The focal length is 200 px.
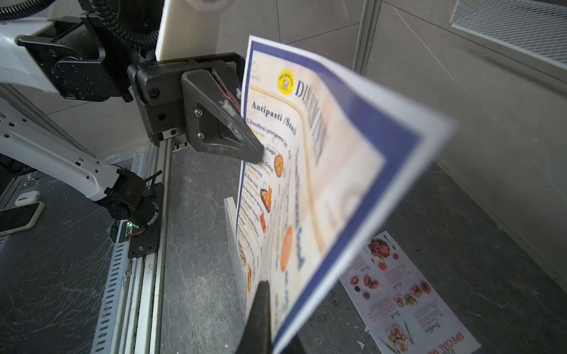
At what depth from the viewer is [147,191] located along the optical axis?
0.57 meters

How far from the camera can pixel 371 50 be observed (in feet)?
2.13

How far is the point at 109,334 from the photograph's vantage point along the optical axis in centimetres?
39.2

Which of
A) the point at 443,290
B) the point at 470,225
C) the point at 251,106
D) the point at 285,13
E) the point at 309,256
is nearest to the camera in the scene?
the point at 309,256

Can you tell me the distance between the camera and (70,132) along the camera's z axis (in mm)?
632

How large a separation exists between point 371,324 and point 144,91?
1.450ft

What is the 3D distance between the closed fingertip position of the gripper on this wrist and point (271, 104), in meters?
0.10

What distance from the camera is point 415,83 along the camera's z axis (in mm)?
528

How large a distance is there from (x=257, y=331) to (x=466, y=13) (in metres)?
0.48

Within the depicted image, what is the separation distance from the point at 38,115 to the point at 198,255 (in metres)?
0.61

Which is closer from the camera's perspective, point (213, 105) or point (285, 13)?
point (213, 105)

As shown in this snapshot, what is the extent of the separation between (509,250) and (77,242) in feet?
3.19

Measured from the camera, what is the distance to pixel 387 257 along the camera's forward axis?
396 mm

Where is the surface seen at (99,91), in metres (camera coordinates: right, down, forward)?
(-0.184, -0.085, 0.209)

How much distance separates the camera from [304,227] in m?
0.07

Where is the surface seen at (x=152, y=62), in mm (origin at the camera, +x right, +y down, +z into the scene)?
(-94, -84, 155)

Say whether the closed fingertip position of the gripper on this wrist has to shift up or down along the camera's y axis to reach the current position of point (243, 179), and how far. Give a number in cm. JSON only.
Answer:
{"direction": "up", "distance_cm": 4.9}

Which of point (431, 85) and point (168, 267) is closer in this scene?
point (168, 267)

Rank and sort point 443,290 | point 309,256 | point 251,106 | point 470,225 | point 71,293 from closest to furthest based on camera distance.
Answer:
1. point 309,256
2. point 251,106
3. point 443,290
4. point 470,225
5. point 71,293

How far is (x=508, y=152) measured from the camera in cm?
37.6

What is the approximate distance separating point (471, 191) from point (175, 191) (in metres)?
0.75

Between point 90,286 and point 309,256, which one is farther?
point 90,286

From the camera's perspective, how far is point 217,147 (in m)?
0.17

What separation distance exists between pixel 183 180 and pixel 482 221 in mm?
727

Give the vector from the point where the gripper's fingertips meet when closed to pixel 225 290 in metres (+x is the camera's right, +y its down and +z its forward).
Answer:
(-0.098, 0.166, 0.312)

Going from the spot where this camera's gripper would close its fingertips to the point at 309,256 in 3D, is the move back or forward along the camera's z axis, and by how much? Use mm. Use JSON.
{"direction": "back", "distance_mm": 33}

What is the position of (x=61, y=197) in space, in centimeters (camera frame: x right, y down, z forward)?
(-66.9, 5.8, 62.6)
